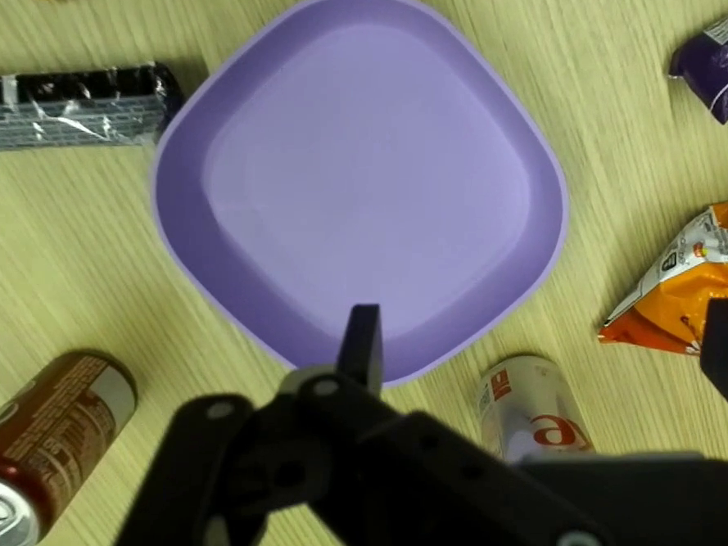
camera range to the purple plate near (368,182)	12.6 inches
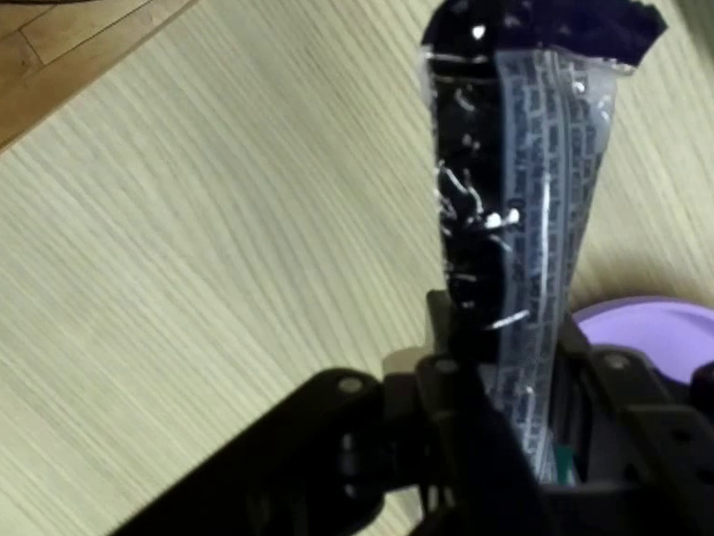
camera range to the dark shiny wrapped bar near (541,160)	5.0 inches
